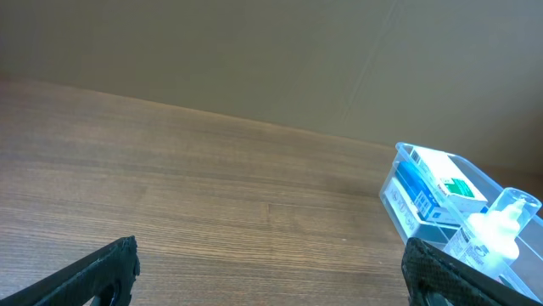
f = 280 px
> From the jaws, how far left or right is the bottle, in centimeters? Format: JSON Count right as positive.
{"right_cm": 21.5}
> Would the gripper still be short of the bottle after advancing 7cm in the direction it points? Format: JSON
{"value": true}
